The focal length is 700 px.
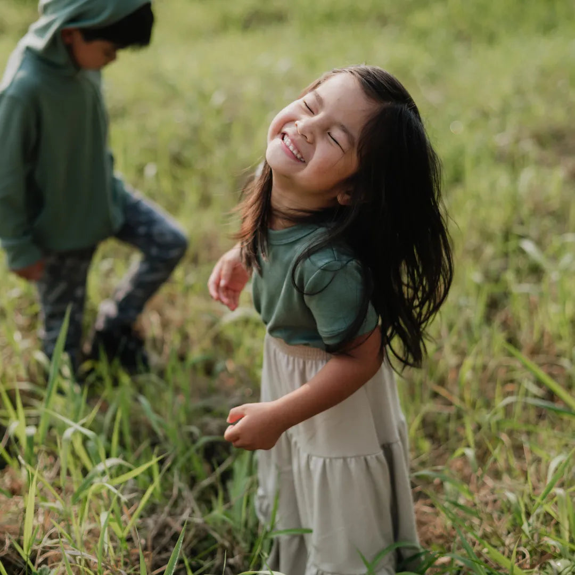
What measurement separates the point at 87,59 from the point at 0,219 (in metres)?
0.50

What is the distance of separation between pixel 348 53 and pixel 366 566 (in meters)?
4.27

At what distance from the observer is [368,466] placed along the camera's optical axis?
59.5 inches

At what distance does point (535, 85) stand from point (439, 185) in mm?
3480

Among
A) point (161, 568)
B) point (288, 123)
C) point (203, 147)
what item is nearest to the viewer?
point (288, 123)

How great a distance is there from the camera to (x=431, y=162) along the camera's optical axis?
1.29 m

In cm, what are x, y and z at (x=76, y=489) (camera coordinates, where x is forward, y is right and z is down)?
(162, -49, 47)

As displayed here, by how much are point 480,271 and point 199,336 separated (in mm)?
1142

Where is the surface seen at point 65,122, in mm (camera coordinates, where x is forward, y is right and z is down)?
(1993, -630, -467)

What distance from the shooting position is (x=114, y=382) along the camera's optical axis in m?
2.44

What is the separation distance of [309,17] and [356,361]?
533 centimetres

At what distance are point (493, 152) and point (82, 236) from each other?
2310 millimetres

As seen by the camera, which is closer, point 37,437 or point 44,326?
point 37,437

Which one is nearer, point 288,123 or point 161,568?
point 288,123

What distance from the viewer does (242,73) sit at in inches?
188

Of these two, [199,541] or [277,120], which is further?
[199,541]

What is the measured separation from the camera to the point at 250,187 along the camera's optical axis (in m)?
1.50

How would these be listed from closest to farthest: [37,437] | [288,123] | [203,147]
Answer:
1. [288,123]
2. [37,437]
3. [203,147]

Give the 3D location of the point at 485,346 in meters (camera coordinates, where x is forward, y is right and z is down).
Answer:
(2.34, 0.66, 0.20)

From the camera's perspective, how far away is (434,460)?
206 cm

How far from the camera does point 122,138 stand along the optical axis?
371 cm

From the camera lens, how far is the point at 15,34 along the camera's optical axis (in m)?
5.71

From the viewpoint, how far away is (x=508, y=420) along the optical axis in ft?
6.63
